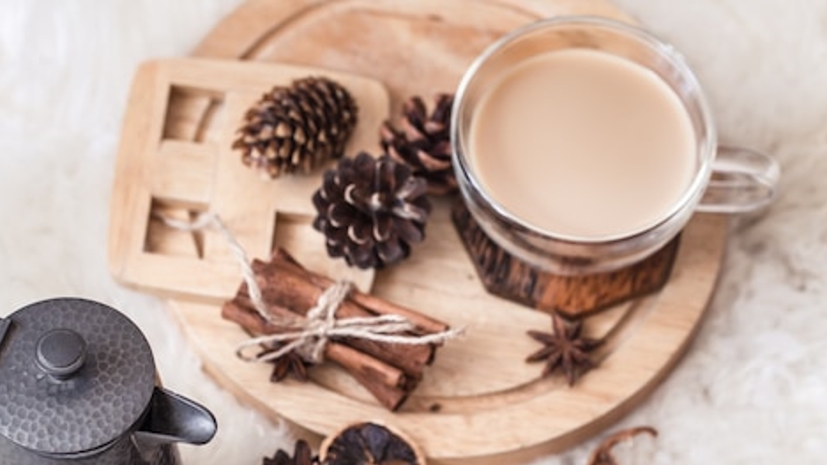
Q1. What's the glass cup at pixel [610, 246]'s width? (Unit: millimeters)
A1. around 105 mm

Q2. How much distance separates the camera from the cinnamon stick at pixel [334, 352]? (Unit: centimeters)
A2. around 77.2 cm

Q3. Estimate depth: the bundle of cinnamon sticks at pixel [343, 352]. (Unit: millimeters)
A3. around 770 mm

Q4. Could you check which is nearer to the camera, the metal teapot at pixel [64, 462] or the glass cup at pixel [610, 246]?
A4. the metal teapot

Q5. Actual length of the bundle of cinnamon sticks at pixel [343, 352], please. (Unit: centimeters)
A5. around 7.9 cm

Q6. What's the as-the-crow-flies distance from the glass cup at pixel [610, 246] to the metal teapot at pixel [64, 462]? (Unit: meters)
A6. around 0.243 m

